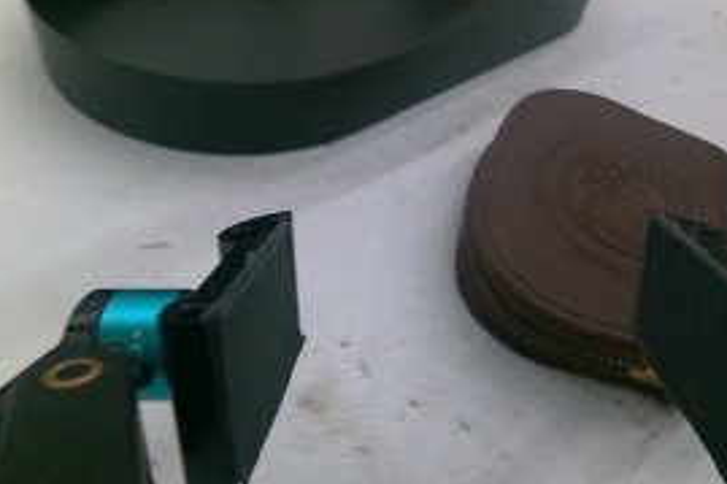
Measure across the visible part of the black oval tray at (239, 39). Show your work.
Actual span ~ 22.1 cm
Opposite edges: (39, 39), (552, 39)
Span in the image = 552 - 39 = 513 px
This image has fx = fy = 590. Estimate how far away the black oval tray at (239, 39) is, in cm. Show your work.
Distance = focal length * actual span / span in the image = 590 * 22.1 / 513 = 25.4 cm
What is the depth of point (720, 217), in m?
0.188
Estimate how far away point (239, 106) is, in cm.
19.2
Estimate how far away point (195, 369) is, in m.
0.073
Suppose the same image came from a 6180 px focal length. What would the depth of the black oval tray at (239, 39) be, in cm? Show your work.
Distance = focal length * actual span / span in the image = 6180 * 22.1 / 513 = 266.2 cm
